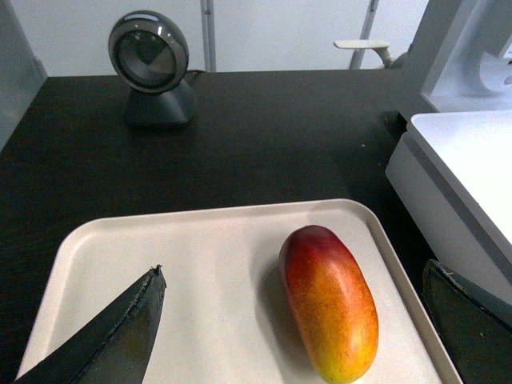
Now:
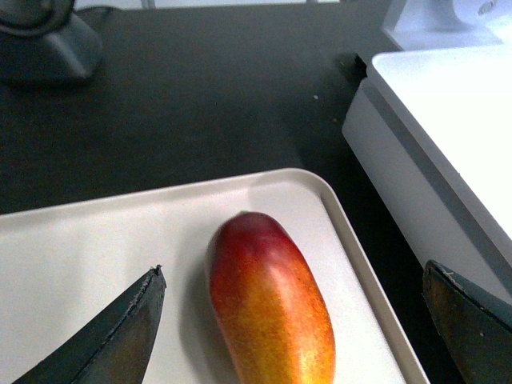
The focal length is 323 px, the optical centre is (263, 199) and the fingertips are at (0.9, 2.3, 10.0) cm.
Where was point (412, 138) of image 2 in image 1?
[444, 181]
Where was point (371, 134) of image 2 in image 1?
[410, 175]
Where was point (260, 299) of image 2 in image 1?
[324, 281]
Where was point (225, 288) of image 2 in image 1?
[297, 273]
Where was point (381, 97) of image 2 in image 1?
[418, 147]
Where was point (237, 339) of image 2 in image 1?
[305, 309]
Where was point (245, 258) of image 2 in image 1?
[313, 253]
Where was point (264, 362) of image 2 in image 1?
[326, 324]
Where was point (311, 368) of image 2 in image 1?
[361, 333]
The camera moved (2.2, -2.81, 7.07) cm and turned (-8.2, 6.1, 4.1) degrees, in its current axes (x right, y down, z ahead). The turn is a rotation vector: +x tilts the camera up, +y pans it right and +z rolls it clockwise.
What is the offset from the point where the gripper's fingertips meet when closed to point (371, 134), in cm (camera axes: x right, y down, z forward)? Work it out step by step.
Same point in image 1: (410, 175)
Lens distortion: small, but the shift is too small to rely on once the turn is undone
Estimated depth ≈ 25.2 cm
Right of the camera = (x − centre x) × depth / focal length = (371 − 263) × 25.2 / 323 = 8.4 cm
Down from the camera = (y − centre y) × depth / focal length = (134 − 199) × 25.2 / 323 = -5.1 cm
Offset = (right, down, depth) − fingertips = (8.4, -5.1, 25.2) − (0.9, 2.3, 10.0) = (7.5, -7.4, 15.2) cm
Is that point where the fingertips would close? no
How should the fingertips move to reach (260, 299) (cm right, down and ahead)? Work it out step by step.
Same point in image 1: (324, 281)
Lens distortion: small
Corrected for the turn = (324, 281) rotated by (8.2, -6.1, -4.1) degrees = (292, 229)
Shift in y = 229 − 299 = -70 px
Pixels from centre = 229 − 199 = 30 px
Depth = (focal length × move down − pixels from centre × move ahead) / shift = (323 × (-2.81) − 30 × 7.07) / (-70) = (-907.63 − 212.1) / (-70) = -1119.73 / (-70) = 16.0 cm
Right of the camera = (x − centre x) × depth / focal length = (260 − 263) × 16.0 / 323 = -0.1 cm
Down from the camera = (y − centre y) × depth / focal length = (299 − 199) × 16.0 / 323 = 5.0 cm
Offset = (right, down, depth) − fingertips = (-0.1, 5.0, 16.0) − (0.9, 2.3, 10.0) = (-1.0, 2.7, 6.0) cm
Is that point where the fingertips would close? no
